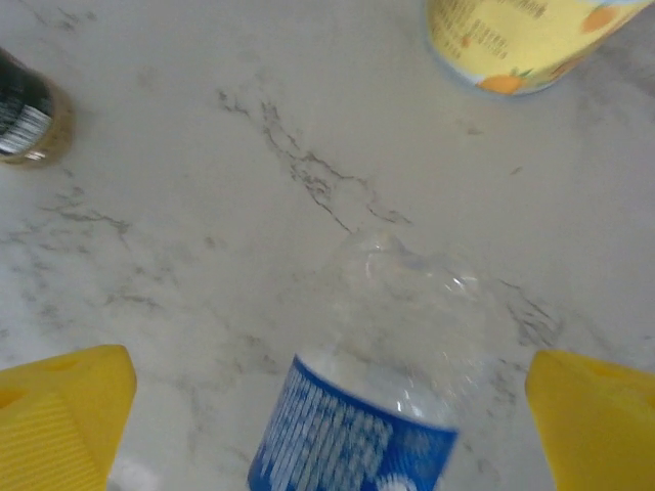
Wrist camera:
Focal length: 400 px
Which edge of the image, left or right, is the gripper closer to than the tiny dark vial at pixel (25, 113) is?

right

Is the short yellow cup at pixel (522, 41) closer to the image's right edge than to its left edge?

yes

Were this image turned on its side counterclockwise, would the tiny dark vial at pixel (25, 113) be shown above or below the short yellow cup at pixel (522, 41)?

below

